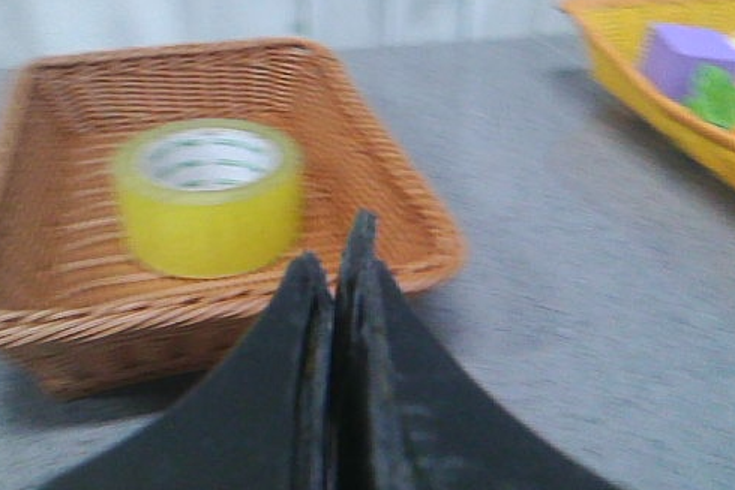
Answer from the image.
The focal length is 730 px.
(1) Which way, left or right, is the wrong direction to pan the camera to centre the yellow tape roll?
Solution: right
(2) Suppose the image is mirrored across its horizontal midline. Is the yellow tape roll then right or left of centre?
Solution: left
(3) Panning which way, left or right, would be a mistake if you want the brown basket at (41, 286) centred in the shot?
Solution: right
